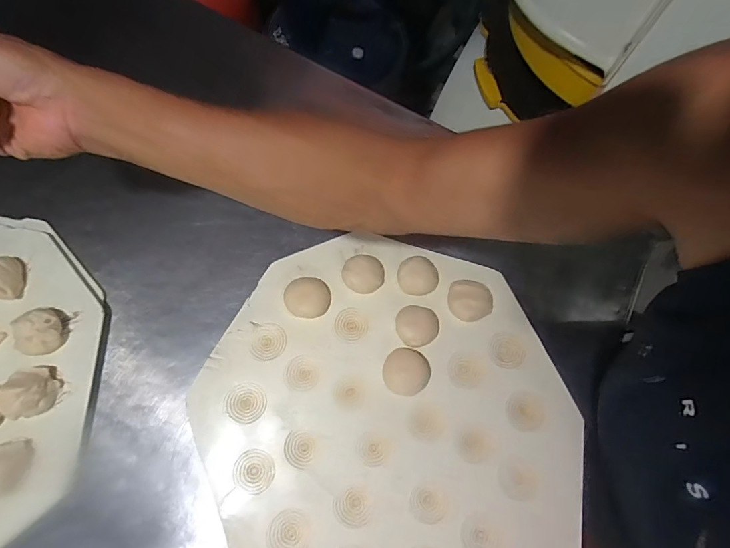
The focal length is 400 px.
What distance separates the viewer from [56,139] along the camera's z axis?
290mm

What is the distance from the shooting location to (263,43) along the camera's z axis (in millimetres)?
629

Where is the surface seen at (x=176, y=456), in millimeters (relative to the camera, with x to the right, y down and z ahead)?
(-202, 195, 424)

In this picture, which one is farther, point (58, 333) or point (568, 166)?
point (58, 333)

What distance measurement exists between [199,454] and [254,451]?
0.195ft

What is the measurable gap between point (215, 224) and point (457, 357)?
344 millimetres

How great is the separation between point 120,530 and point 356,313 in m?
0.328

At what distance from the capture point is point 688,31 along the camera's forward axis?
0.426 m

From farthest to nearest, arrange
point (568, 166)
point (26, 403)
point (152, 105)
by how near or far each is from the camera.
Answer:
point (26, 403) → point (152, 105) → point (568, 166)

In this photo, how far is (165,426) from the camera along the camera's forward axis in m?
0.429

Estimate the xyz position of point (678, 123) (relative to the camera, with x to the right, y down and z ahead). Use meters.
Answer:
(0.137, -0.066, 0.173)

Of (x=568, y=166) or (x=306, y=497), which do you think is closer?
(x=568, y=166)

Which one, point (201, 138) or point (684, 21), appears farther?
point (684, 21)

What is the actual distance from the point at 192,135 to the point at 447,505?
0.429 meters

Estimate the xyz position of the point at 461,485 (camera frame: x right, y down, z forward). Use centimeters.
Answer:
(10.5, 22.9, 42.9)

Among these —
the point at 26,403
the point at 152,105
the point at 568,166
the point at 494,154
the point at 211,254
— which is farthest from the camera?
the point at 211,254

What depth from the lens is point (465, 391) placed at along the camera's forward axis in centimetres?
45.7

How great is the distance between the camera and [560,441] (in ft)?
1.461

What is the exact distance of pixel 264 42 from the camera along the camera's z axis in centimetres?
62.7

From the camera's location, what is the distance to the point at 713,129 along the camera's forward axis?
0.542 feet

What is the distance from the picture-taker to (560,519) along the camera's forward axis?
0.420 meters

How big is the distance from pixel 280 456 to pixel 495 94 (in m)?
0.623

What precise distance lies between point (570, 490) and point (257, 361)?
0.373 m
